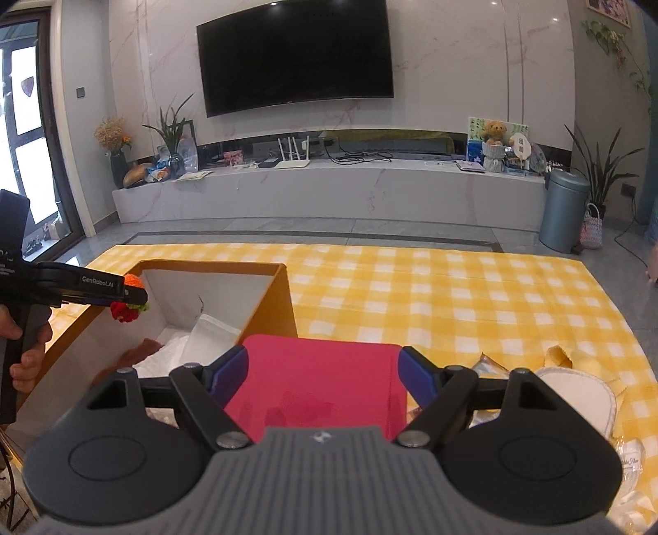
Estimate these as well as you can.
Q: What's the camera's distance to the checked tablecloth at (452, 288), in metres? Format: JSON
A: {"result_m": 0.44}
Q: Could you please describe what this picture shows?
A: A black gripper and a second hand-held device are at a table with a yellow and white checked cloth, an open box and a flat red item, in a living room with a wall-mounted TV.
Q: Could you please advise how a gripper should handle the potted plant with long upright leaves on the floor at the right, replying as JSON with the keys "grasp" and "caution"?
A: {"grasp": "Hold the pot firmly rather than the leaves, and keep it upright.", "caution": "Move slowly so the leaves do not bend against the wall or the nearby bin."}
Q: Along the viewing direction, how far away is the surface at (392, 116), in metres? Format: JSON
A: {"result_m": 1.59}
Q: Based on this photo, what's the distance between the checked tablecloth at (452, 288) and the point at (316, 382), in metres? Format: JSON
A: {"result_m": 0.33}
